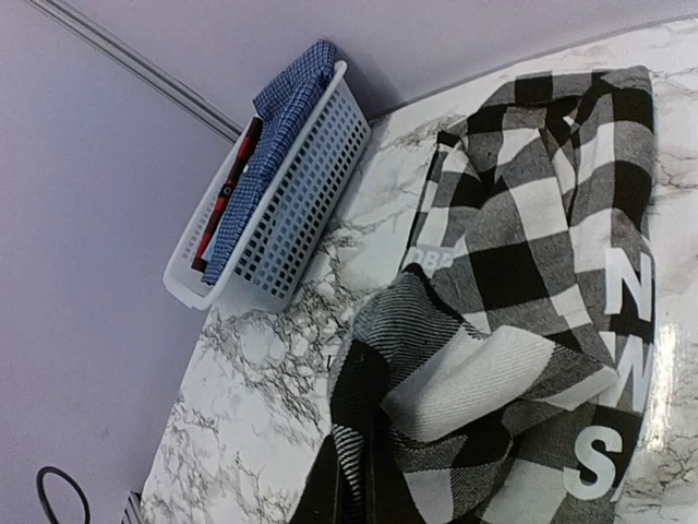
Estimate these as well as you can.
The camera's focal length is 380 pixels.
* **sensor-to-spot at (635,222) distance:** 16.6 cm
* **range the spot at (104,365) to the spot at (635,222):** 71.0 cm
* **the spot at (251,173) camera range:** 55.0 cm
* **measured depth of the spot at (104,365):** 53.9 cm
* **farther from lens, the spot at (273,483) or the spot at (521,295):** The spot at (273,483)
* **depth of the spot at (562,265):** 19.4 cm
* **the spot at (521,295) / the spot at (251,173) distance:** 45.0 cm
